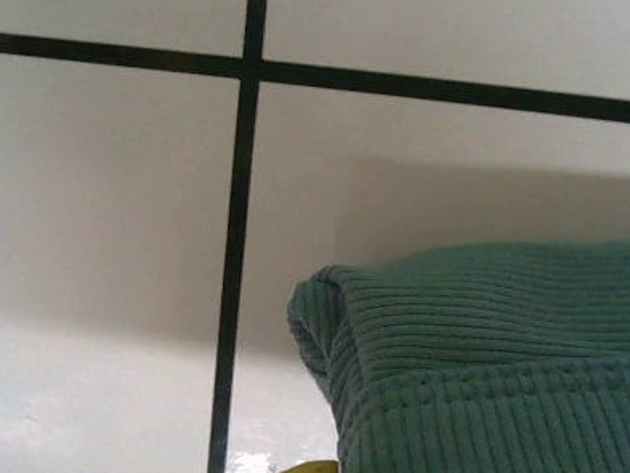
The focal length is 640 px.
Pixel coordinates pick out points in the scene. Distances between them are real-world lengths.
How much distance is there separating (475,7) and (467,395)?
6.7 cm

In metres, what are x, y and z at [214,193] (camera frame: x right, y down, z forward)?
(-0.019, -0.008, 0.124)

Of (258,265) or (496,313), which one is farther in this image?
(258,265)

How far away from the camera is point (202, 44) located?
0.120 meters

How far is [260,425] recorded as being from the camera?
128mm

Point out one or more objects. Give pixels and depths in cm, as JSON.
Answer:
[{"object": "ribbed hem", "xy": [590, 358], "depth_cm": 8.7}]

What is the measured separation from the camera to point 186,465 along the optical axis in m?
0.133

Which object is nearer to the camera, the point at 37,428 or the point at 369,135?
the point at 369,135

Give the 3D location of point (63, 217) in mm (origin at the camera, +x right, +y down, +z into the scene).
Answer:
(-51, -4, 130)

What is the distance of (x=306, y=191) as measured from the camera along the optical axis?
12.0 cm

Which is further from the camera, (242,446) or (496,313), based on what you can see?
(242,446)

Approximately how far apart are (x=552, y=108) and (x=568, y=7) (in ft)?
0.056

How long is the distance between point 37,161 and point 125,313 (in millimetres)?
35

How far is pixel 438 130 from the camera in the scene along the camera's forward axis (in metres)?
0.114

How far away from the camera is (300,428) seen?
12.7 centimetres

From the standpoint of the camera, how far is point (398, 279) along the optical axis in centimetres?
10.3

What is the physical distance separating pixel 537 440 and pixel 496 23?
0.070 metres

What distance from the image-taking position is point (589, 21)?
107 mm
